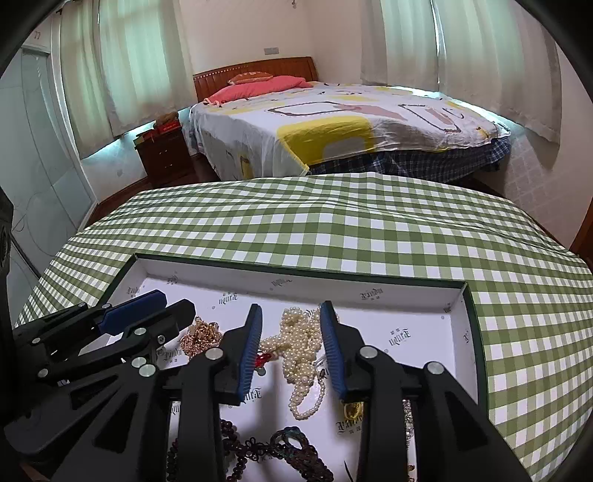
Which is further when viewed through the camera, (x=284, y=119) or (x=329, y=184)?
(x=284, y=119)

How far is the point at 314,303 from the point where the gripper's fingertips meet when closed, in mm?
58

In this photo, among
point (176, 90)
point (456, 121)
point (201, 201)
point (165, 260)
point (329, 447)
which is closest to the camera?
point (329, 447)

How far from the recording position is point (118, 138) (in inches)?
60.43

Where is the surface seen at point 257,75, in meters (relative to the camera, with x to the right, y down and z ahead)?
(-0.290, -1.626, 1.578)

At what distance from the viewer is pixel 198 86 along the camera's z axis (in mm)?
1635

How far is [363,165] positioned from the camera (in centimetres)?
45.8

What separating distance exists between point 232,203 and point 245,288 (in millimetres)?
173

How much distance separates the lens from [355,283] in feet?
0.53

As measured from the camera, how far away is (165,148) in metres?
1.62

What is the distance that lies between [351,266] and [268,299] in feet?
0.28

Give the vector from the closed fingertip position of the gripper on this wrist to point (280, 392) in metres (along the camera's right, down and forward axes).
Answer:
(-0.007, 0.058, 0.006)

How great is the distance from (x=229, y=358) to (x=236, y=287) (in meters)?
0.13

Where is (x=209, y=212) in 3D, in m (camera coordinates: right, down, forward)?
(-0.116, -0.061, 0.314)

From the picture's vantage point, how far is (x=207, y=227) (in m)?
0.29

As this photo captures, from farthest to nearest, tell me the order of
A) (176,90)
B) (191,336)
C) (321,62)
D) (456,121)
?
1. (321,62)
2. (176,90)
3. (456,121)
4. (191,336)

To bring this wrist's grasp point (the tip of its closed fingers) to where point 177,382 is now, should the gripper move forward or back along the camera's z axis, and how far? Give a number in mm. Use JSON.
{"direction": "back", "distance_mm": 64}

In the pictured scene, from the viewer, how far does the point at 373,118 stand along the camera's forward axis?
1.390 feet

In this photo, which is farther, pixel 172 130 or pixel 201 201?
pixel 172 130

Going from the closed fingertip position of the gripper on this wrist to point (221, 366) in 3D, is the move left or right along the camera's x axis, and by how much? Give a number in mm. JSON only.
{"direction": "left", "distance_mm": 26}

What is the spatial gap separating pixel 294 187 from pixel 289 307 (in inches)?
9.04

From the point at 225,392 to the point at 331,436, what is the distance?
3.77 inches

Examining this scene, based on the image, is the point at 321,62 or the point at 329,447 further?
the point at 321,62

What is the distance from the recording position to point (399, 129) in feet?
1.49

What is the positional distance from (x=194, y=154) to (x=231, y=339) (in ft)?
7.55

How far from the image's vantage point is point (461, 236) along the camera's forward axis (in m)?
0.20

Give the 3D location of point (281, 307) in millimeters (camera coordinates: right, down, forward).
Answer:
(-7, 44, 186)
